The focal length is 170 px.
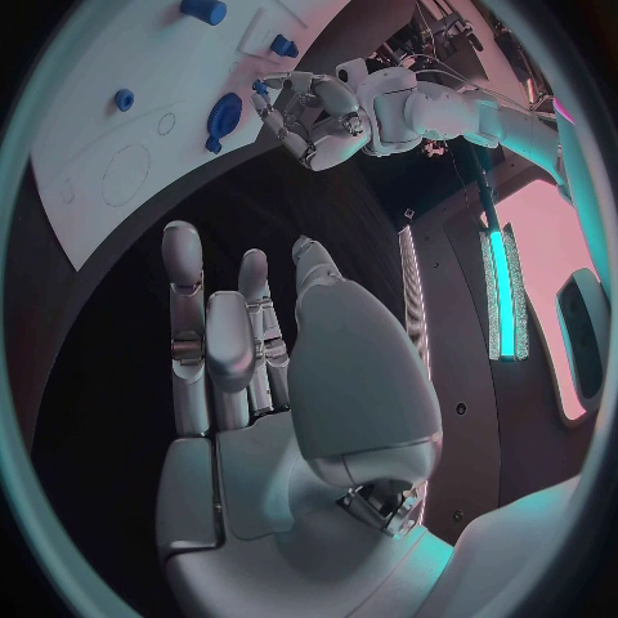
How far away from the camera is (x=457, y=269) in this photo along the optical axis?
1.607 m

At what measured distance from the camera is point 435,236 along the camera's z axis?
207.2 centimetres

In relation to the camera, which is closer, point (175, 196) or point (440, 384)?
point (175, 196)

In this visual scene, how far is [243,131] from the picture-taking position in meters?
0.261

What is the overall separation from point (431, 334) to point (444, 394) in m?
0.562

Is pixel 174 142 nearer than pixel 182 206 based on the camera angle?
Yes

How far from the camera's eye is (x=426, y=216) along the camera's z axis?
2.367 meters

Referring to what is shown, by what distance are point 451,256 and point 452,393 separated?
1.414 meters

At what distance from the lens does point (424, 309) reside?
179.5 cm

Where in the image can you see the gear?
(225,116)

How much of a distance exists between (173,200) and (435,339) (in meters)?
2.142

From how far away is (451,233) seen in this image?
1860mm

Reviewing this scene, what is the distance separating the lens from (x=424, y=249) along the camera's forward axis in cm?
216.7

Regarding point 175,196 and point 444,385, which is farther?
point 444,385

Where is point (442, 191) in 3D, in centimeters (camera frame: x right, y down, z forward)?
(244.8, -165.7, 221.7)

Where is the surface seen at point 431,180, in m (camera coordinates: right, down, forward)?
(2.196, -1.748, 2.184)

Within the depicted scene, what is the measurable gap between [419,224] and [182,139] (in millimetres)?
3270

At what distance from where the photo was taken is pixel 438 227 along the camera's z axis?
6.875ft
